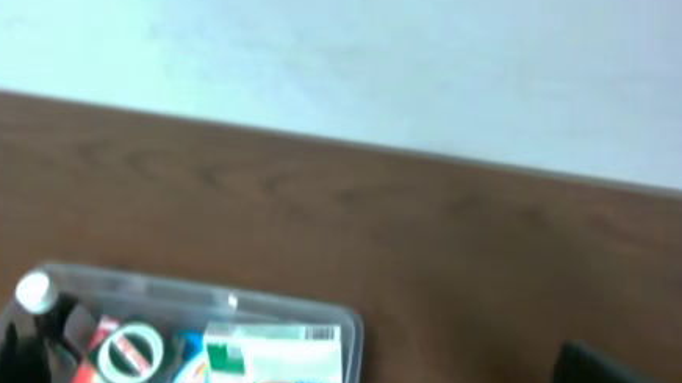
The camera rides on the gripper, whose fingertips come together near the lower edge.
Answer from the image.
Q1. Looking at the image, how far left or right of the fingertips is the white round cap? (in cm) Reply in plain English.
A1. The side offset from the fingertips to the white round cap works out to 22.5 cm to the left.

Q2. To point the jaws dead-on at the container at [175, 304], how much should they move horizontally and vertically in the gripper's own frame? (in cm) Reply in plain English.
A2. The alignment correction needed for the container at [175, 304] in the end effector's frame is 11.5 cm to the left and 21.6 cm down.

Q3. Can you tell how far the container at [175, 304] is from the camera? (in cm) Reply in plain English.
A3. The container is at a depth of 46.8 cm.

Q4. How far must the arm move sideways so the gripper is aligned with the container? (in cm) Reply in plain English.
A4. In the left-right direction, the container is displaced from the claw by 11.5 cm to the left.

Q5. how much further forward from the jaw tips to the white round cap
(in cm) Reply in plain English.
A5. The approach-axis offset between the TCP and the white round cap is 28.3 cm.

